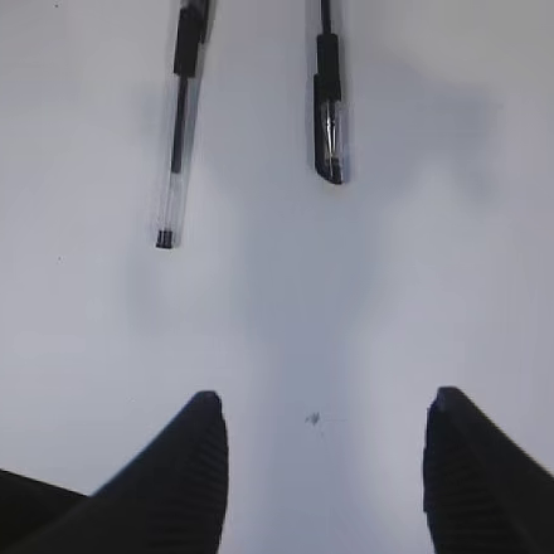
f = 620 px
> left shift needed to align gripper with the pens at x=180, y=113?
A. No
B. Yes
B.
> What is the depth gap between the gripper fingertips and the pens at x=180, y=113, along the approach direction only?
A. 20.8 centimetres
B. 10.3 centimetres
A.
